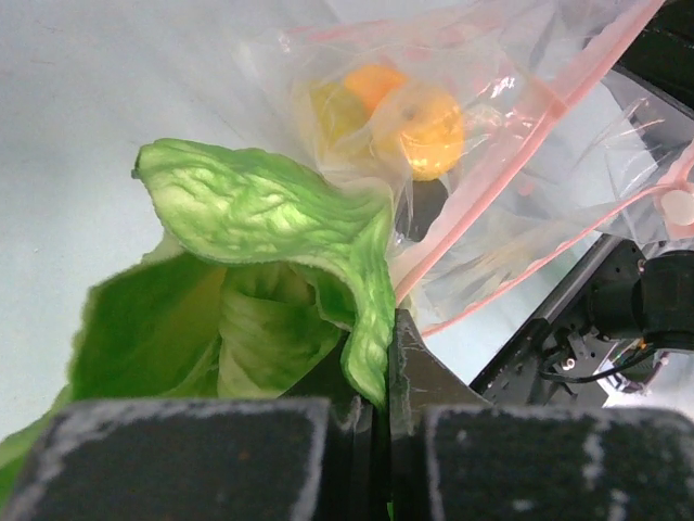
Can you see whether pixel (x=326, y=382) or pixel (x=115, y=202) is farther from the camera? Tell me briefly.
=> I'd go with pixel (x=115, y=202).
Can you see whether pixel (x=361, y=40) or pixel (x=75, y=440) is farther from the camera? Tell me briefly.
=> I'd go with pixel (x=361, y=40).
Can you see whether pixel (x=657, y=449) or pixel (x=148, y=248) is farther from the camera? Tell me briefly.
=> I'd go with pixel (x=148, y=248).
How far is pixel (x=466, y=331) from where the picture was taken? Tell me briefly.
=> 45 centimeters, roughly.
Tell me the distance between pixel (x=115, y=202) and pixel (x=148, y=248). Tell me briefly.
=> Best guess: 4 centimeters.
